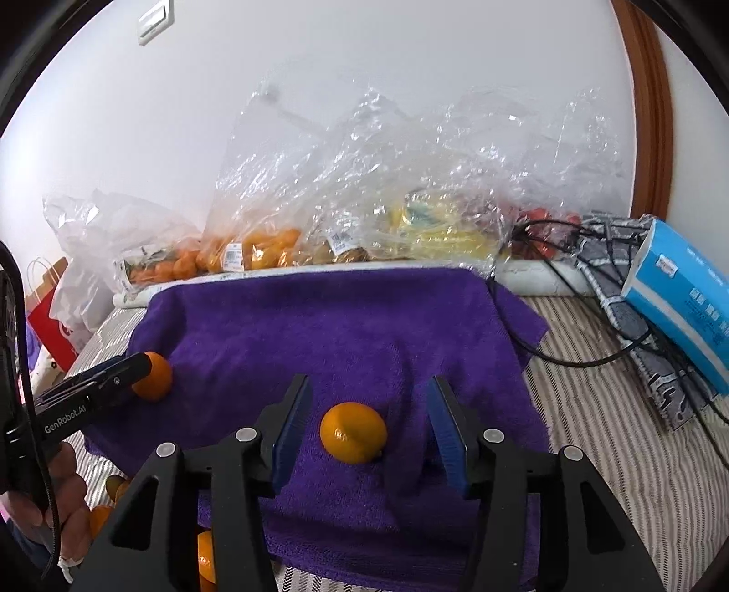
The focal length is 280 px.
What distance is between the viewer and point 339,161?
29.2 cm

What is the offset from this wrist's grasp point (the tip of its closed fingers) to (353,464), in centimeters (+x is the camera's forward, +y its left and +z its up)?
(0.8, 1.0, -4.8)

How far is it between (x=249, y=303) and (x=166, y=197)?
342mm

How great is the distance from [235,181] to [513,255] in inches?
13.58

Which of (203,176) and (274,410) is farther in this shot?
(203,176)

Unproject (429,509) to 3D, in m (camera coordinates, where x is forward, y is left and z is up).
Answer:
(0.098, -0.026, -0.086)

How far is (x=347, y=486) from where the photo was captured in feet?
0.418

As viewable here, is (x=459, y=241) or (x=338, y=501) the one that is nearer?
(x=338, y=501)

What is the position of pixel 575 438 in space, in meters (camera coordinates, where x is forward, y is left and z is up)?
(0.124, -0.125, -0.078)

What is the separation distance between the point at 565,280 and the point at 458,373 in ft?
0.398

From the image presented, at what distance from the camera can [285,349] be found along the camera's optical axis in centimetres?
21.9

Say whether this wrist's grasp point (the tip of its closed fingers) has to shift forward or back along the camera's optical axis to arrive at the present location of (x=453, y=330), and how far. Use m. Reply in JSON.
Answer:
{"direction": "forward", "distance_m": 0.066}

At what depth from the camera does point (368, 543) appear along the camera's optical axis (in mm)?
98

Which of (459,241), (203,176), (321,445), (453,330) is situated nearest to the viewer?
(321,445)

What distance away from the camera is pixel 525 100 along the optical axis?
0.827 feet

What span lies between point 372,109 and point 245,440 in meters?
0.365

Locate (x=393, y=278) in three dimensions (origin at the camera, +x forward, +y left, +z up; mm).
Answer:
(226, -19, 26)

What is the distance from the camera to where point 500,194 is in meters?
0.224

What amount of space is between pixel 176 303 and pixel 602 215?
59.6 cm

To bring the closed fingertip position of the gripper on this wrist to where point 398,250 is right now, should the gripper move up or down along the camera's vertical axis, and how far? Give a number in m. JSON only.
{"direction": "up", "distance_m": 0.089}

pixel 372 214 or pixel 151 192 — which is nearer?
pixel 372 214

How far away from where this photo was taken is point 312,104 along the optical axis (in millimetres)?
291

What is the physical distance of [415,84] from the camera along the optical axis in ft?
0.876

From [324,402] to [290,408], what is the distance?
0.293 feet

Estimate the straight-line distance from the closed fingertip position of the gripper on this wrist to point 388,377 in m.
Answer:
0.054

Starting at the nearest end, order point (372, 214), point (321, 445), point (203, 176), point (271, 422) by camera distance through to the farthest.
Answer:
1. point (271, 422)
2. point (321, 445)
3. point (372, 214)
4. point (203, 176)

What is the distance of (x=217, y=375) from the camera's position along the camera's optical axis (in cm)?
20.5
